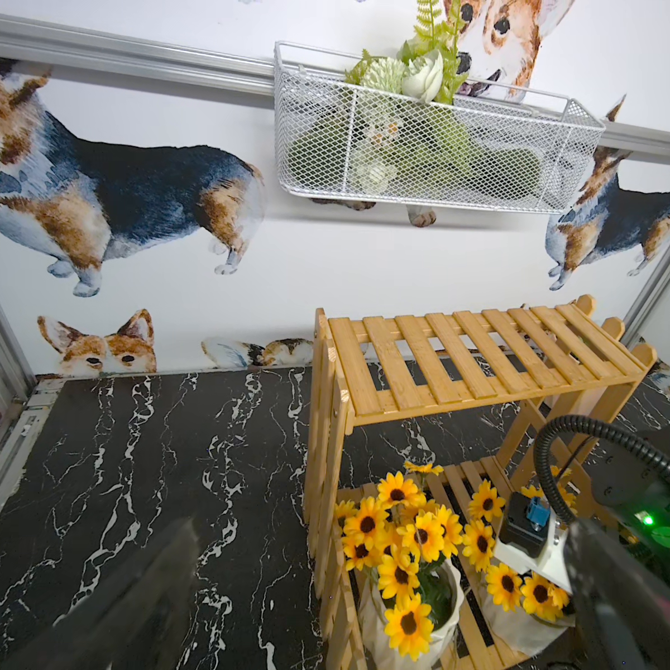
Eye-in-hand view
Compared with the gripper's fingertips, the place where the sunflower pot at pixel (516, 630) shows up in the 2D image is lower.
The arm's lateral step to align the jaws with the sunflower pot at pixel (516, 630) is 0.130 m right.
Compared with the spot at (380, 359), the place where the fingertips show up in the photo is lower.
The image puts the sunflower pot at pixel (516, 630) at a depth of 0.363 m.
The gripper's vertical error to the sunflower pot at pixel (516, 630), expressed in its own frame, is 0.322 m down.
